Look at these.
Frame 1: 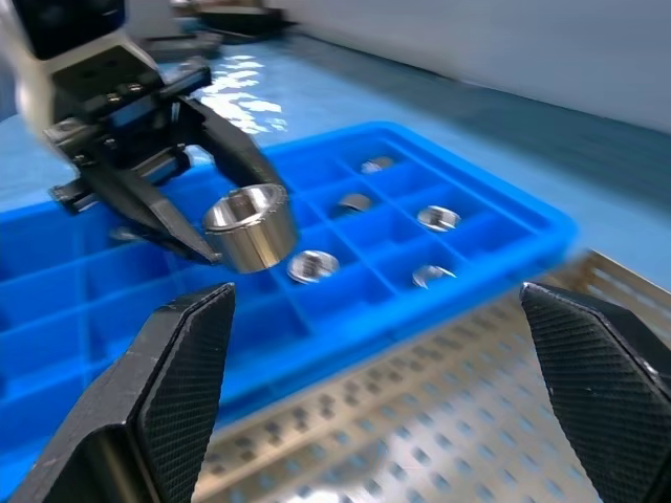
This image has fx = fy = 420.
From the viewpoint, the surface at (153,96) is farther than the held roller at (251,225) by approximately 3.4 centimetres.
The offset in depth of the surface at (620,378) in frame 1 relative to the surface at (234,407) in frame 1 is -10.8 centimetres.
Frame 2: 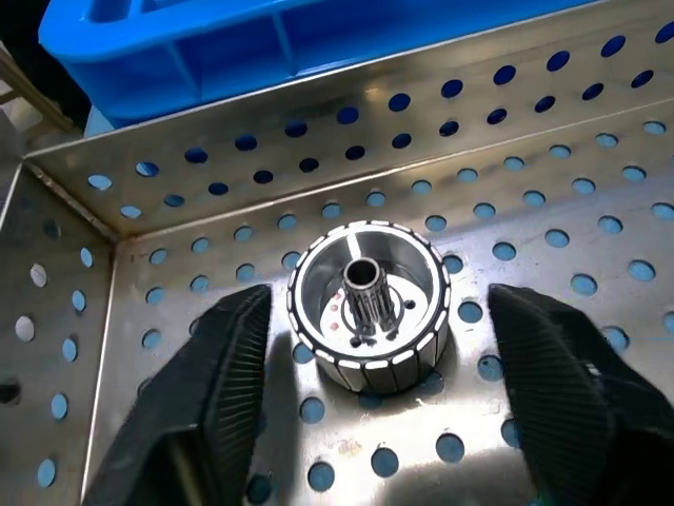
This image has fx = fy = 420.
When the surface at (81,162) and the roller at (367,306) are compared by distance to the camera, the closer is the roller at (367,306).
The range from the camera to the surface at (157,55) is 9.9 centimetres.
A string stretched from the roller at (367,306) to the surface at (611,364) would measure 4.4 centimetres.
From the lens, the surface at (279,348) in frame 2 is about 11.1 centimetres away.
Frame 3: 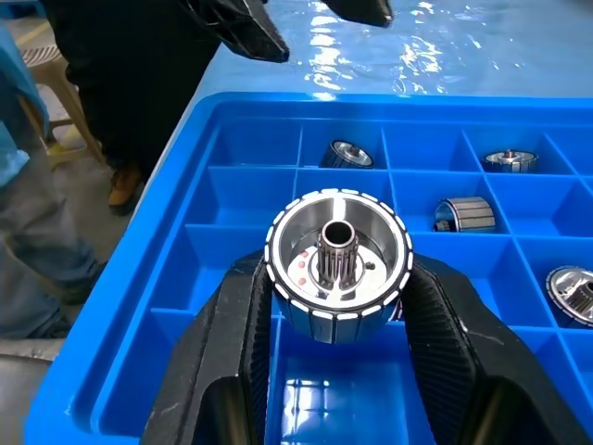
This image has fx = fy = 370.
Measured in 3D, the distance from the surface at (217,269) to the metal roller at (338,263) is 12.8 centimetres.
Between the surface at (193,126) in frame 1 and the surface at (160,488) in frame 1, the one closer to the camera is the surface at (160,488) in frame 1.
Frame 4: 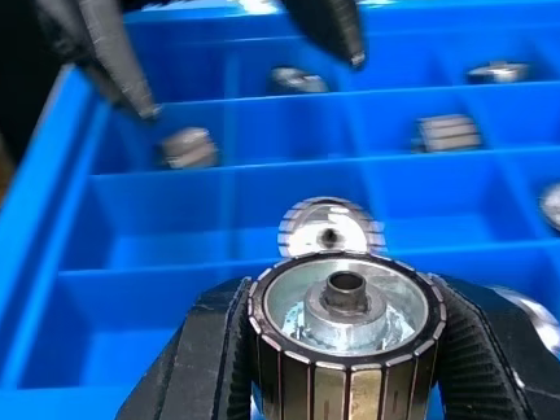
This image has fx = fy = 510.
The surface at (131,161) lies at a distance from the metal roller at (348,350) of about 17.0 centimetres.
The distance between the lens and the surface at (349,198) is 20.3 centimetres.
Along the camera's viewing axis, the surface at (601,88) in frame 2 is 12.2 centimetres out.
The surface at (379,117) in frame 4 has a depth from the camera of 23.3 centimetres.
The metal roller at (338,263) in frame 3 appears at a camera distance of 8.0 centimetres.
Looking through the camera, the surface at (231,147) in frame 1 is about 18.2 centimetres away.
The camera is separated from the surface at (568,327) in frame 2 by 7.5 centimetres.
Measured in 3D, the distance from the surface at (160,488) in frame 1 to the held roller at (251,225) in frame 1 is 10.0 centimetres.
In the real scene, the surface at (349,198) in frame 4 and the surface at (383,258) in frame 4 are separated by 10.8 centimetres, point to point.
